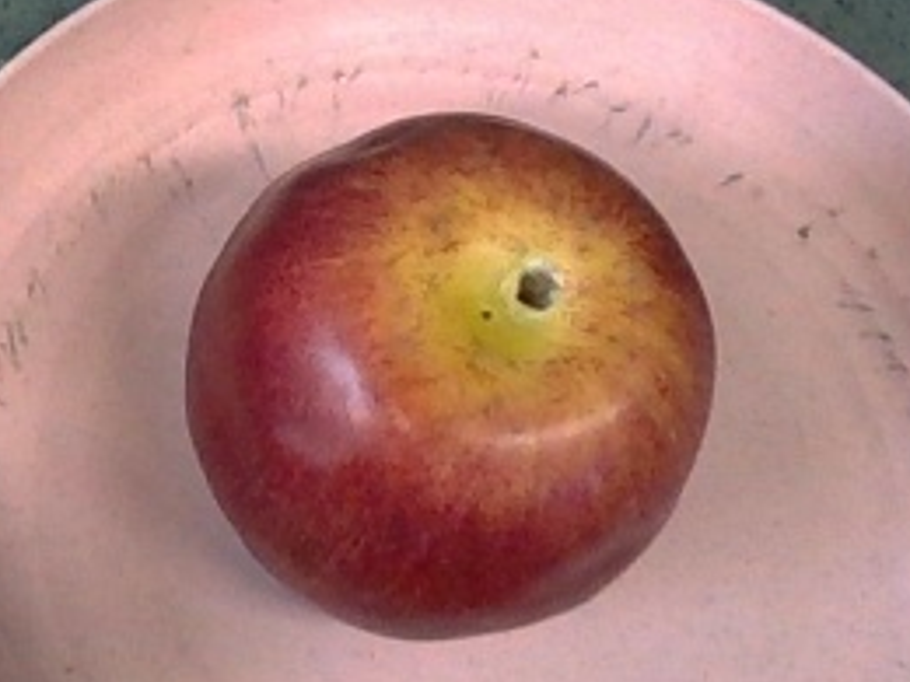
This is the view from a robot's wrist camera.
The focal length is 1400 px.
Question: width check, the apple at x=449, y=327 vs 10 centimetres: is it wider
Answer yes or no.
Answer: No

